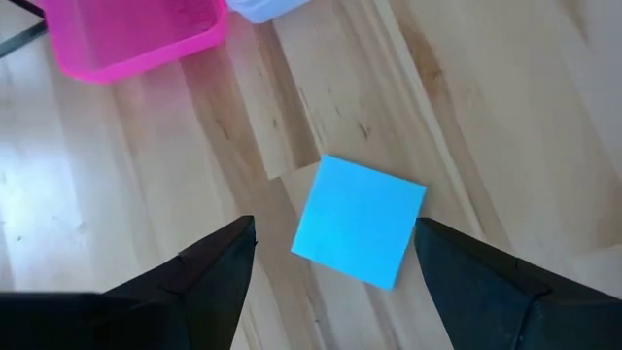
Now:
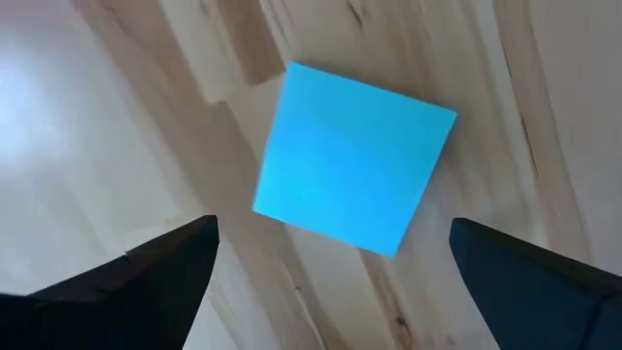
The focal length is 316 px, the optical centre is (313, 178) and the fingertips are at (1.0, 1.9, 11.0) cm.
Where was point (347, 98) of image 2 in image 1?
[358, 177]
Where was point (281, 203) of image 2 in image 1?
[311, 246]
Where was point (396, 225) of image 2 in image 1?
[390, 263]
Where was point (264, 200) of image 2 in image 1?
[299, 244]
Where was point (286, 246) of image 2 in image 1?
[311, 283]
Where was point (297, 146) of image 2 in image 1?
[326, 207]
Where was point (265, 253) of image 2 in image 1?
[295, 289]
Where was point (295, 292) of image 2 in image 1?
[315, 324]
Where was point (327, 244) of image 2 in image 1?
[341, 281]
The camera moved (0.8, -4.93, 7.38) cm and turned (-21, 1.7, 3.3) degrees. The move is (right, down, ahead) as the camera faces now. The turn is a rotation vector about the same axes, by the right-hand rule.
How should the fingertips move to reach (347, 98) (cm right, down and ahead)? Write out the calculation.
Same point in image 1: (358, 177)
Lens distortion: small
With the camera's turn undone = (358, 177) rotated by (21, -1.7, -3.3) degrees = (348, 53)
Shift in y = 53 − 98 = -45 px
Pixels from centre = 53 − 178 = -125 px
Depth = (focal length × move down − pixels from centre × move ahead) ÷ shift = (316 × (-4.93) − (-125) × 7.38) ÷ (-45) = (-1557.88 − (-922.5)) ÷ (-45) = -635.38 ÷ (-45) = 14.1 cm
Right of the camera = (x − centre x) × depth ÷ focal length = (347 − 313) × 14.1 ÷ 316 = 1.5 cm
Down from the camera = (y − centre y) × depth ÷ focal length = (98 − 178) × 14.1 ÷ 316 = -3.6 cm
Offset = (right, down, depth) − fingertips = (1.5, -3.6, 14.1) − (1.0, 1.9, 11.0) = (0.5, -5.5, 3.1) cm
Between the fingers? no
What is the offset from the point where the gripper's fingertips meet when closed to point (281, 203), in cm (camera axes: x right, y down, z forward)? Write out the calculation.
Same point in image 1: (311, 246)
Lens distortion: small
With the camera's turn undone = (311, 246) rotated by (21, -1.7, -3.3) degrees = (302, 129)
Shift in y = 129 − 203 = -74 px
Pixels from centre = 129 − 178 = -49 px
Depth = (focal length × move down − pixels from centre × move ahead) ÷ shift = (316 × (-4.93) − (-49) × 7.38) ÷ (-74) = (-1557.88 − (-361.62)) ÷ (-74) = -1196.26 ÷ (-74) = 16.2 cm
Right of the camera = (x − centre x) × depth ÷ focal length = (281 − 313) × 16.2 ÷ 316 = -1.6 cm
Down from the camera = (y − centre y) × depth ÷ focal length = (203 − 178) × 16.2 ÷ 316 = 1.3 cm
Offset = (right, down, depth) − fingertips = (-1.6, 1.3, 16.2) − (1.0, 1.9, 11.0) = (-2.6, -0.6, 5.2) cm
Between the fingers? no
